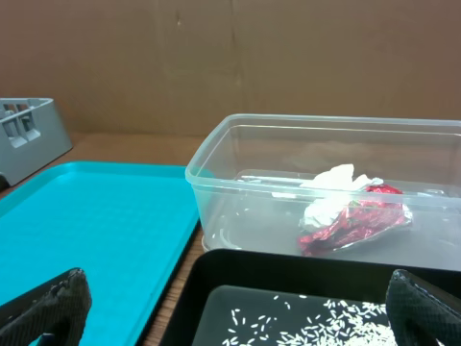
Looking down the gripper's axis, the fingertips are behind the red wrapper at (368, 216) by 16 cm.
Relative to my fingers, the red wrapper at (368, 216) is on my right.
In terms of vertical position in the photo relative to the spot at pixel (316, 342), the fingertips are further up.
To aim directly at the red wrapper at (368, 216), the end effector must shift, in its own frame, down.
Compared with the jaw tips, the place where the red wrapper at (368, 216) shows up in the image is higher.
